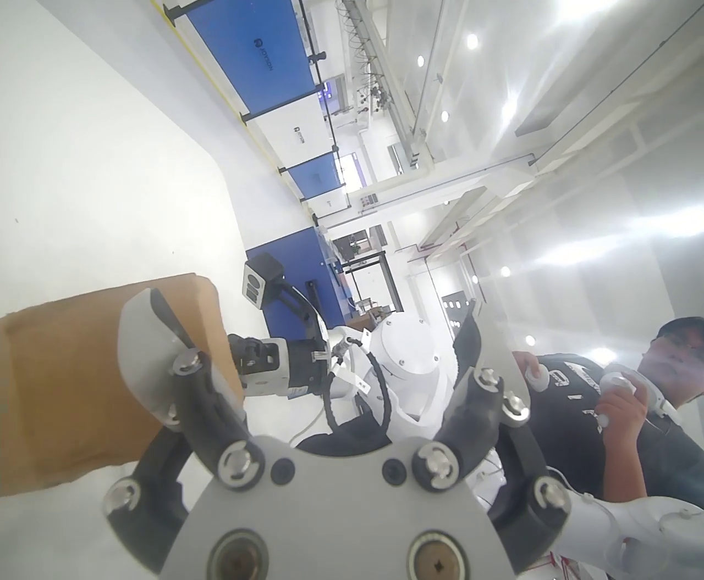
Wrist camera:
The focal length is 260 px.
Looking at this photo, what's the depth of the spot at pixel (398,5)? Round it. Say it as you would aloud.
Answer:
four hundred forty-three centimetres
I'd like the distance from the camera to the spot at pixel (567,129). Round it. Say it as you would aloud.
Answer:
four hundred thirty-four centimetres
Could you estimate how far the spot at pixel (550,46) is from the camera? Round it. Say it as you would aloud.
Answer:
three hundred thirty-one centimetres
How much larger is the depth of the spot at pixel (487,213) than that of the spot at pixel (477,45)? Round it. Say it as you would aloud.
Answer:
one hundred ninety-one centimetres
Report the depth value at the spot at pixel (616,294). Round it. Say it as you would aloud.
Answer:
four hundred two centimetres
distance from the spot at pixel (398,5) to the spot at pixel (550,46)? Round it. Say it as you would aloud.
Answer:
two hundred eighty-three centimetres
